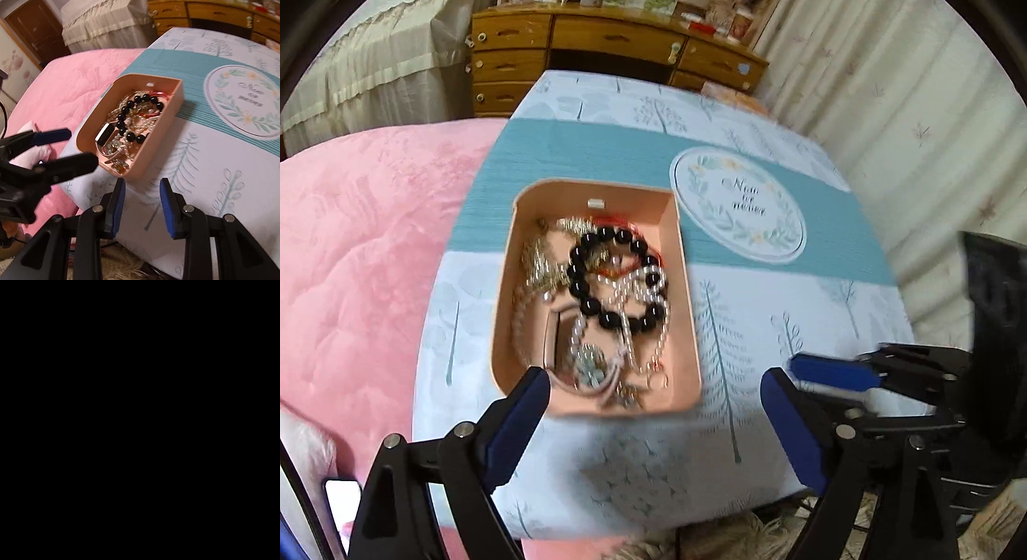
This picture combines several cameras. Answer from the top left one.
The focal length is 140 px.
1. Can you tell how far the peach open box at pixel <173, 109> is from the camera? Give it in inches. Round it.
9 in.
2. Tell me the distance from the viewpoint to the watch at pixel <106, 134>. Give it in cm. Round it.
24 cm.
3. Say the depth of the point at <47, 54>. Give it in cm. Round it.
208 cm.
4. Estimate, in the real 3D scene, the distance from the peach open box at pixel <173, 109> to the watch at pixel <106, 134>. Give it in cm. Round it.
12 cm.
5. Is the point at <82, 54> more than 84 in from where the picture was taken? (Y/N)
N.
